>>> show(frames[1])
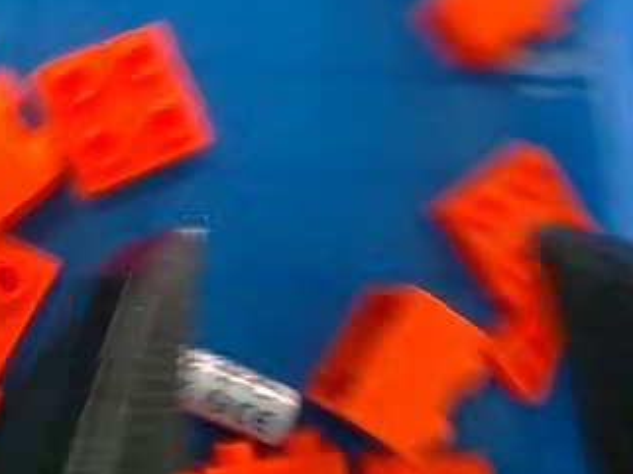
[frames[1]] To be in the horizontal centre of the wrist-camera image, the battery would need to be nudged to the right.
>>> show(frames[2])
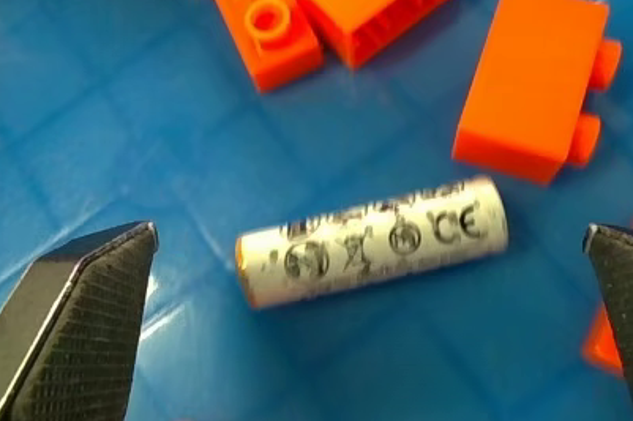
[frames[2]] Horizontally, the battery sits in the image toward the right.
